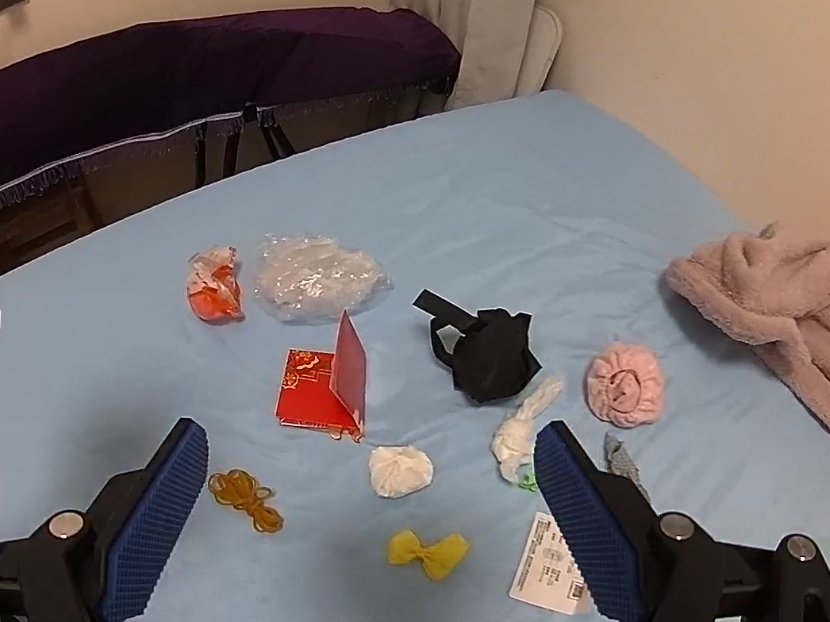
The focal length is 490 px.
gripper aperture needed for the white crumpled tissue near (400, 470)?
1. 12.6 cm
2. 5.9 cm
2.
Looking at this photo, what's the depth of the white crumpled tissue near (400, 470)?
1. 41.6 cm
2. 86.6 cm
1.
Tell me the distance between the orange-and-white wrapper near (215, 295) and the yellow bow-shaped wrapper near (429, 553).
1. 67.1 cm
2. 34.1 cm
2.
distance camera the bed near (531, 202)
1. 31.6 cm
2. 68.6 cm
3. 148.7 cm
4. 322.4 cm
2.
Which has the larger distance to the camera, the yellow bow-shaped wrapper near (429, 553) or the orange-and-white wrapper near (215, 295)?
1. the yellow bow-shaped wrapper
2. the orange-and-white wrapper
2.
